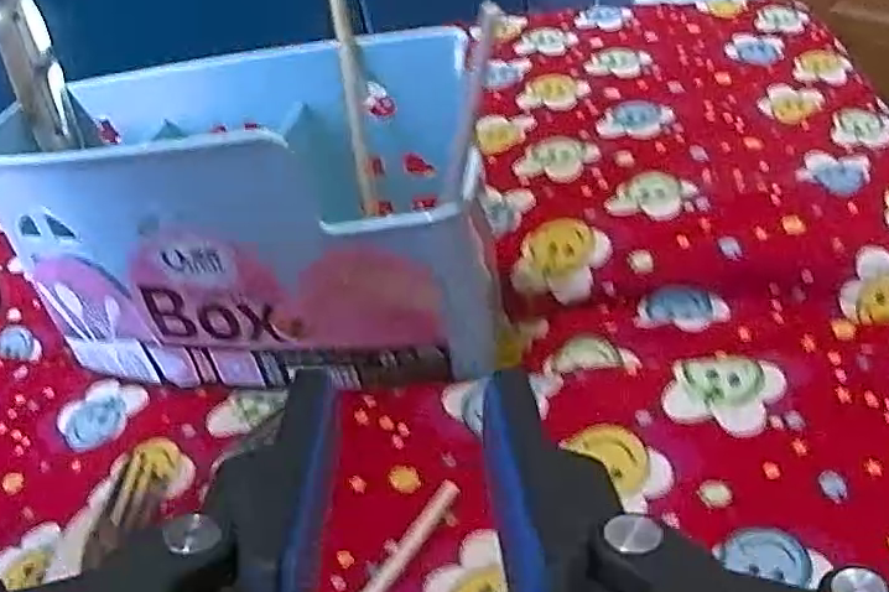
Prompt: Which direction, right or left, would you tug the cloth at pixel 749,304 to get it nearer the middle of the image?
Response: left

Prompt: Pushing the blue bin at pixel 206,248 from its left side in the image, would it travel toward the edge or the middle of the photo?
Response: the middle

